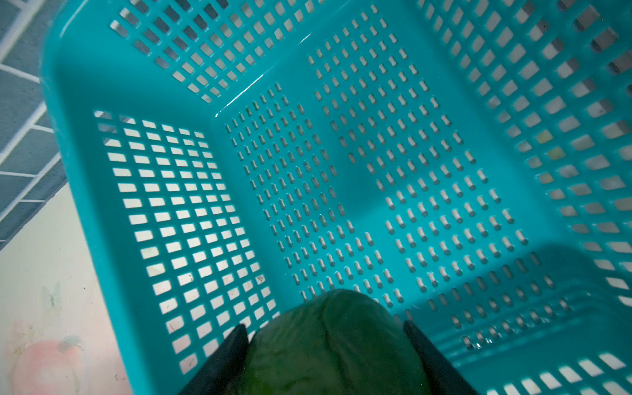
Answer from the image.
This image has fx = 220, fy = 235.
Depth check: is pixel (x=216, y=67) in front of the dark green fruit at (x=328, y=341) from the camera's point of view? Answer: No.
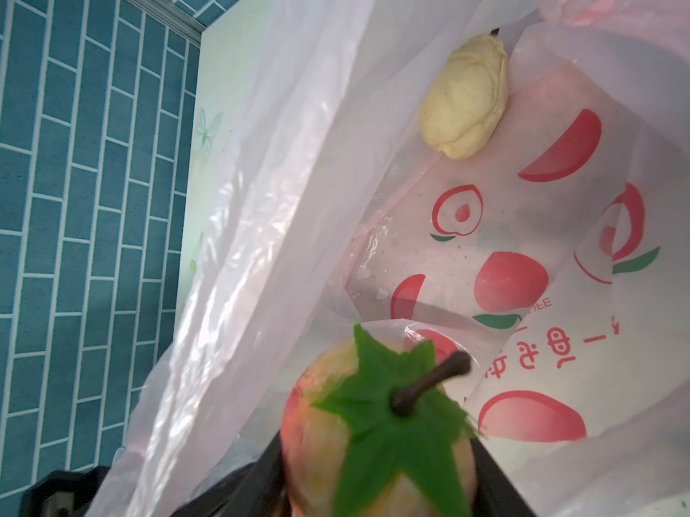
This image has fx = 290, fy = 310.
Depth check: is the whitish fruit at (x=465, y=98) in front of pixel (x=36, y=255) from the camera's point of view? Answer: Yes.
